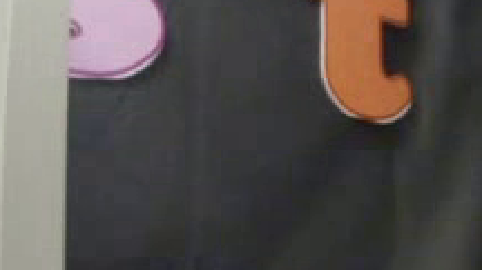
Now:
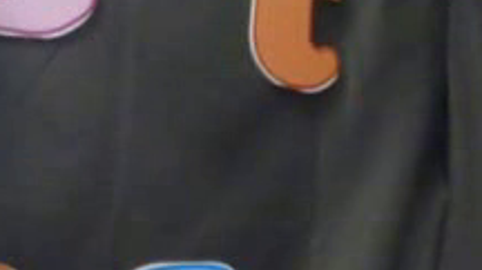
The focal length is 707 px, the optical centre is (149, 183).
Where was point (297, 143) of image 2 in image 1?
[373, 177]
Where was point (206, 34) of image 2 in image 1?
[277, 68]
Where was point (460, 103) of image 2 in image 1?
out of view
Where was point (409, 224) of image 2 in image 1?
out of view
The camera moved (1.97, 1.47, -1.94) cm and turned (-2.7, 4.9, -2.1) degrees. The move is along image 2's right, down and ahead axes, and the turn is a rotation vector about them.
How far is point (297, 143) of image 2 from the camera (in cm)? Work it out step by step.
Match in image 1: (373, 177)
Lens distortion: too large to triangulate
Estimated depth ≈ 92.1 cm
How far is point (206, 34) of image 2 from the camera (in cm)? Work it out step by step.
Match in image 1: (277, 68)
Lens distortion: too large to triangulate
Estimated depth ≈ 87.8 cm
